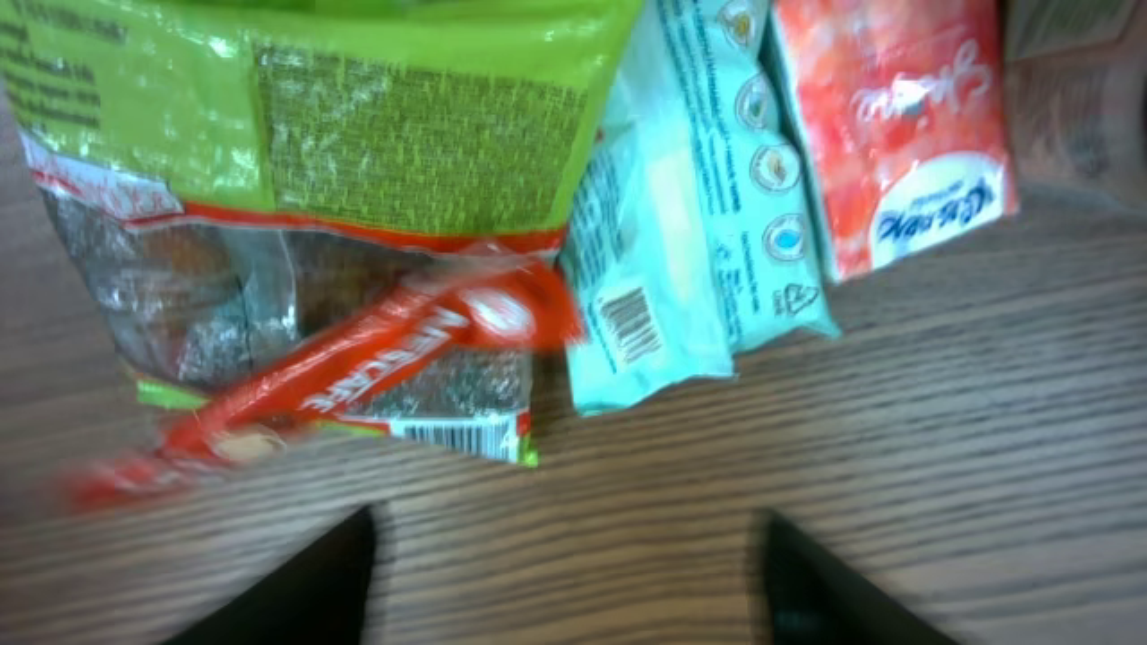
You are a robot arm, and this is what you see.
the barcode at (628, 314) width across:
0.5 inches.
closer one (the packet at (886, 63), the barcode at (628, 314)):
The packet.
